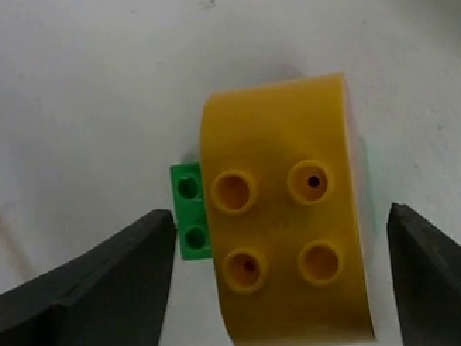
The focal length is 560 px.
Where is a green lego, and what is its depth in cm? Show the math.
Position in the image: (186, 175)
Edges: (183, 163), (197, 259)
Size in the image = sqrt((197 - 183)^2 + (259 - 163)^2) = 97 px
Real size ≈ 3.0 cm
Distance from the camera = focal length * real size / size in the image = 560 * 3.0 / 97 = 17.3 cm
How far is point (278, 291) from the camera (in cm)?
11.8
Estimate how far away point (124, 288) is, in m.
0.11
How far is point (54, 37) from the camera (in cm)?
19.7
